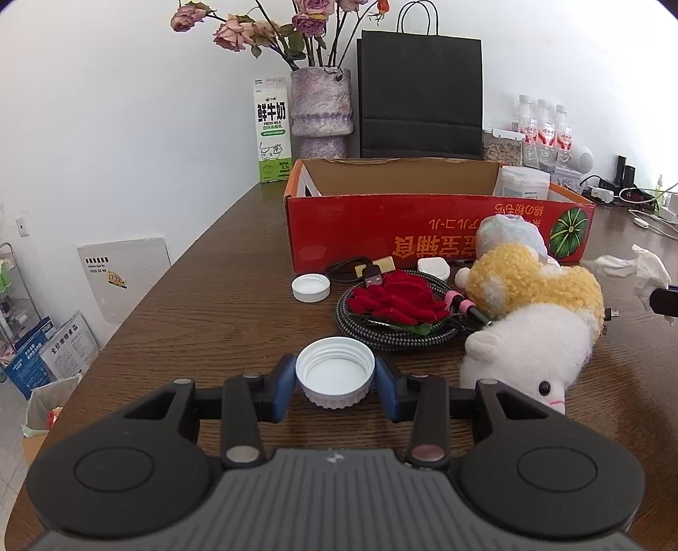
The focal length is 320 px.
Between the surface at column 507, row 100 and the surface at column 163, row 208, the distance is 96.4 cm.
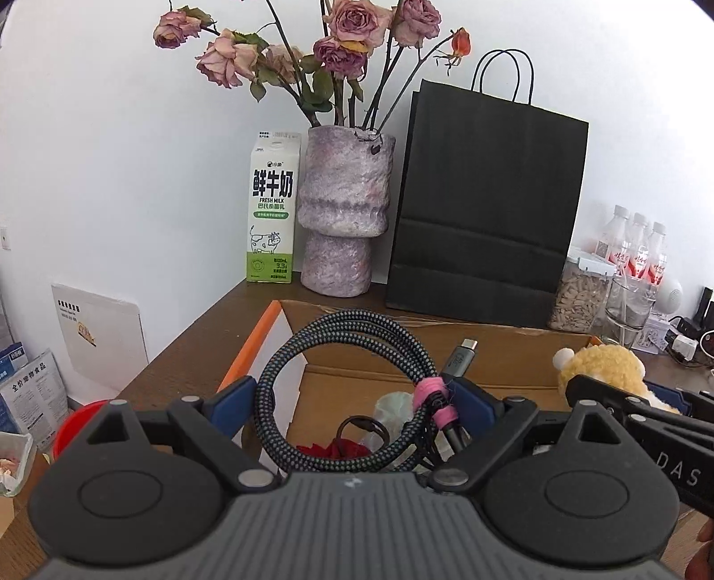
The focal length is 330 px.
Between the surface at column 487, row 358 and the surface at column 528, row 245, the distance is 21.0 cm.
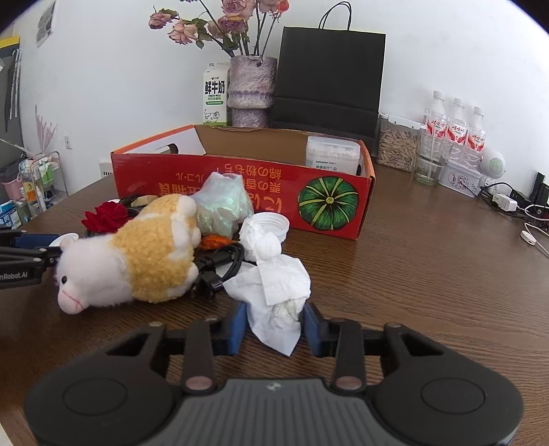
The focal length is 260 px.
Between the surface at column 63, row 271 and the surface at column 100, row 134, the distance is 123.2 cm.
